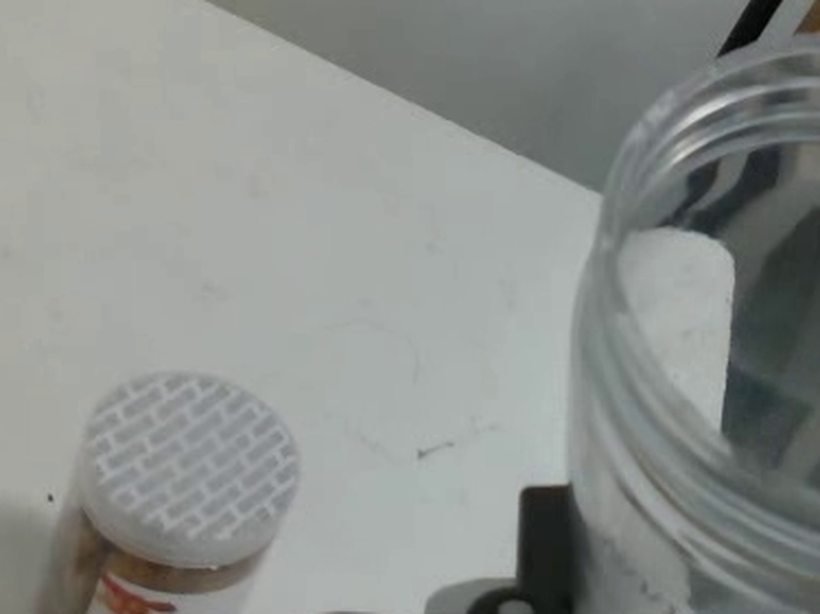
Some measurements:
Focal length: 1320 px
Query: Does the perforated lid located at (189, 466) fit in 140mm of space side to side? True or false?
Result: true
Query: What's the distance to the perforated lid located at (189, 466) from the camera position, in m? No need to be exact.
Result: about 0.40m
